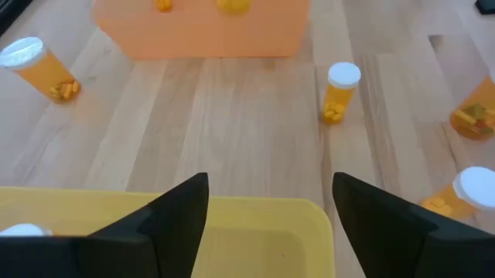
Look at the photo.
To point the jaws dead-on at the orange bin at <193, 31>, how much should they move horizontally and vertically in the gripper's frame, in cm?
Aligning the claw with the orange bin at <193, 31> in gripper coordinates takes 7.5 cm to the left and 7.7 cm up.
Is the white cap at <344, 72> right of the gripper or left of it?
The lateral correction needed for the white cap at <344, 72> is to the right.
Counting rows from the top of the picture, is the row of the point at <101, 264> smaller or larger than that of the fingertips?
The row number is larger for the point at <101, 264>.
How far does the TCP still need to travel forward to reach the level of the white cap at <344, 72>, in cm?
Counting only the direction the gripper points, the white cap at <344, 72> is ahead of the jaw tips by 12.1 cm.
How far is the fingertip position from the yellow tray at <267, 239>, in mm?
Distance from the claw tips to the yellow tray at <267, 239> is estimated at 115 mm.
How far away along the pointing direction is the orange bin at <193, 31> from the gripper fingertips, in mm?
Projected onto the approach axis, the distance from the fingertips to the orange bin at <193, 31> comes to 216 mm.
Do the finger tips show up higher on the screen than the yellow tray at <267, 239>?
Yes.
